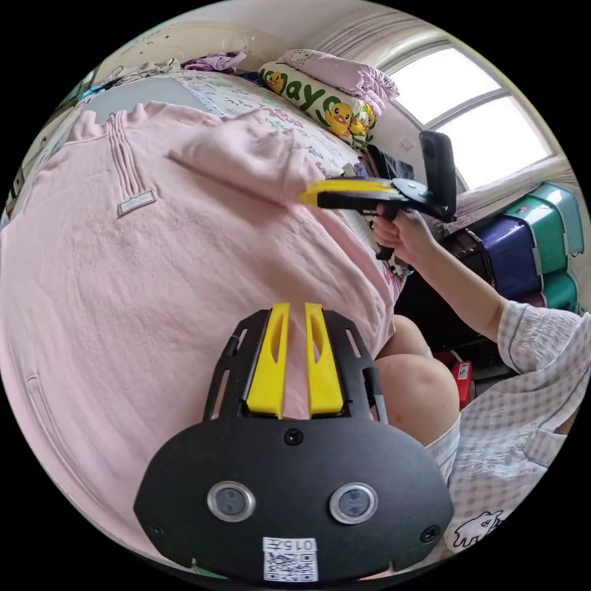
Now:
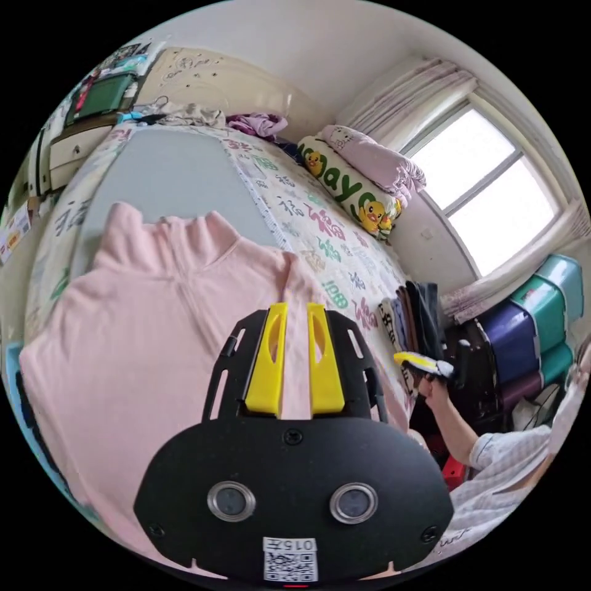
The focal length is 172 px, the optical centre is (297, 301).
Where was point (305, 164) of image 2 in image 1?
[267, 85]
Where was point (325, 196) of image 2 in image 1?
[287, 106]
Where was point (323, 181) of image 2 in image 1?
[286, 95]
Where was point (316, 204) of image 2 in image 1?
[271, 105]
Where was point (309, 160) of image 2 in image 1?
[271, 80]
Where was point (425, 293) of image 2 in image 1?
[395, 164]
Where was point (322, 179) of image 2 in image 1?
[284, 94]
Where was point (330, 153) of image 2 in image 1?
[291, 71]
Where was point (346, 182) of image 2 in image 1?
[309, 90]
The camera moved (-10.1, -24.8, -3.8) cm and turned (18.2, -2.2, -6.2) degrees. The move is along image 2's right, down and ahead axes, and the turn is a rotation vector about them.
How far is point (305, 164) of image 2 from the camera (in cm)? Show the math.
Same point in image 1: (267, 85)
Lens distortion: too large to triangulate
Depth by eye ≈ 113.3 cm
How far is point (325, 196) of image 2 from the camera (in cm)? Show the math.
Same point in image 1: (287, 106)
Lens distortion: too large to triangulate
Depth by eye ≈ 99.7 cm
